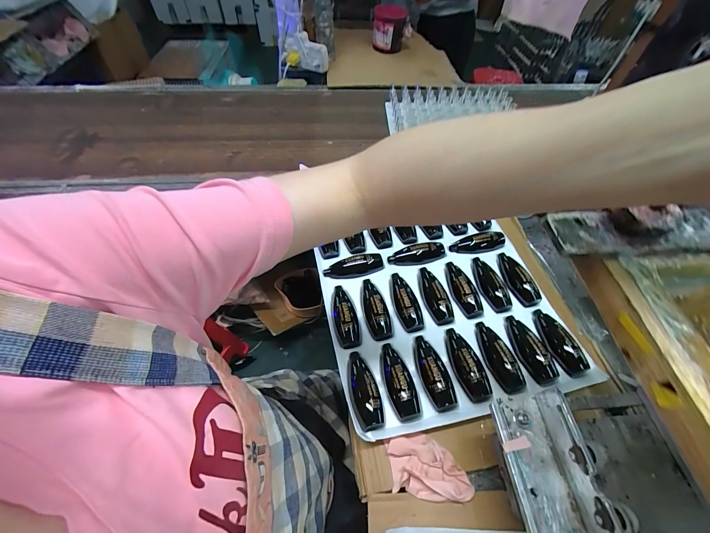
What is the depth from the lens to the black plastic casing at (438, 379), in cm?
41.9
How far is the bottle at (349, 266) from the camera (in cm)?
51.8
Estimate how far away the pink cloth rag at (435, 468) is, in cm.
36.2
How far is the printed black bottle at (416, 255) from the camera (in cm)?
53.0
